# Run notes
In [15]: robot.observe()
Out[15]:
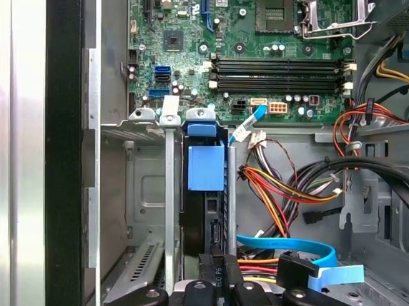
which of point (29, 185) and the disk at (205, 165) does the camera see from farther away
Point (29, 185).

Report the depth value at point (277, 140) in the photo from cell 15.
Approximately 32.2cm.

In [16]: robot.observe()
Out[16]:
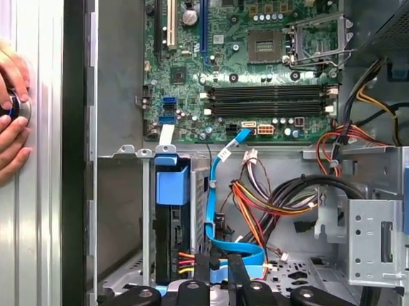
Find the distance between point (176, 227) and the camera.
Approximately 23.3cm.

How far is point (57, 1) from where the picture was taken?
Approximately 42.3cm.

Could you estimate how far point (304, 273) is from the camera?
Approximately 31.8cm.

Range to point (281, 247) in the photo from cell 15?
Approximately 20.9cm.

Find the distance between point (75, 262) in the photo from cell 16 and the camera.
Approximately 22.5cm.

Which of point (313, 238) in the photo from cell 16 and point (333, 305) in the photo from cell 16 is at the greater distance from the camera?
Point (313, 238) in the photo from cell 16.

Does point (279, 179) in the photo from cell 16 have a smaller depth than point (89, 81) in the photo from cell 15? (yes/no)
No.

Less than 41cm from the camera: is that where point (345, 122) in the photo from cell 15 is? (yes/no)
Yes.

